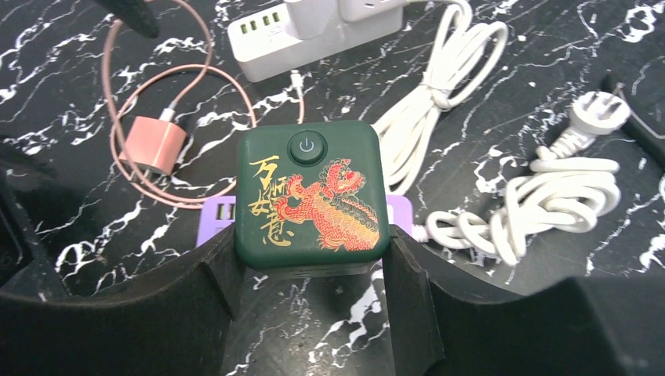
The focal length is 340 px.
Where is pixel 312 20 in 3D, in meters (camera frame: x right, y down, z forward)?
(-0.017, -0.141, 0.279)

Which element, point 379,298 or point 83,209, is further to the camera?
point 83,209

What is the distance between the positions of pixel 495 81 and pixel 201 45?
0.288m

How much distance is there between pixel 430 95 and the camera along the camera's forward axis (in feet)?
0.865

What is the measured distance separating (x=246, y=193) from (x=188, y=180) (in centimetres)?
20.4

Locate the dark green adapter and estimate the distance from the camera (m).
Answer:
(311, 197), 0.124 m

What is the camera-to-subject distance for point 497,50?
0.288 meters

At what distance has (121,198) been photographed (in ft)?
1.006

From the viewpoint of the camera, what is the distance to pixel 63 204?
0.313m

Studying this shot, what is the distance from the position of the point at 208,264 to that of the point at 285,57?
253 mm

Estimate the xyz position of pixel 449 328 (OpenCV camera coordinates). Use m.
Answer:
(0.025, 0.029, 0.071)

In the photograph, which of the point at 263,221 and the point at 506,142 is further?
the point at 506,142

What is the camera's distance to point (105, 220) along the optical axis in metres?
0.302

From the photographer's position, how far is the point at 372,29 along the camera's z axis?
30.7 cm

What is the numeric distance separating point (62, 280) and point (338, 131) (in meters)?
0.301

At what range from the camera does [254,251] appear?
0.390 ft

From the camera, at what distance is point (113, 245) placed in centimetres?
29.4

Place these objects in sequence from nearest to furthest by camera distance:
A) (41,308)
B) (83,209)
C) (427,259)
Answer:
(41,308)
(427,259)
(83,209)
